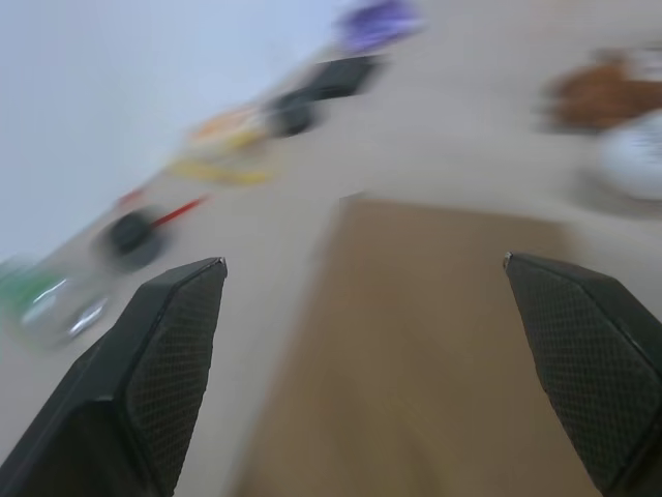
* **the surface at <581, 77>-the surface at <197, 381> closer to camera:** the surface at <197, 381>
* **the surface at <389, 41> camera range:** 663 millimeters
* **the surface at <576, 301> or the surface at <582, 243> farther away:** the surface at <582, 243>
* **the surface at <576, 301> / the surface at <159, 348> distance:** 72 millimeters
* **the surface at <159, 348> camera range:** 64 millimeters
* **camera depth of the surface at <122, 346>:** 61 millimeters
